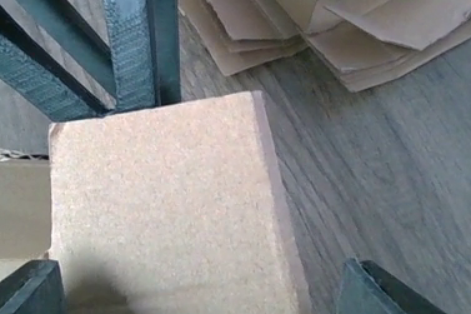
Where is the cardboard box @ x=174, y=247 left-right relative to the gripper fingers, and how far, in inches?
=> 0.2 inches to the left
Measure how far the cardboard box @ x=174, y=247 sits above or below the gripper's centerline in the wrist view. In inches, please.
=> 0.2 inches up
